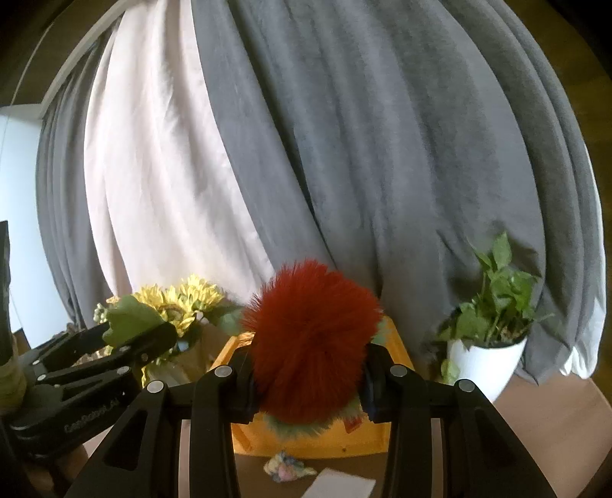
does the camera sit more than 22 cm from the spot at column 261, row 231
Yes or no?
=> yes
does the camera sit more than 65 cm from the spot at column 434, row 253
Yes or no?
=> no
does the camera sit more than 67 cm from the spot at column 450, row 263
Yes or no?
=> no
does the camera sit more than 10 cm from the spot at column 246, row 388
Yes or no?
=> no
does the camera sit more than 80 cm from the spot at column 225, row 173
Yes or no?
=> no
does the camera sit more than 17 cm from the spot at column 292, row 406
Yes or no?
=> no
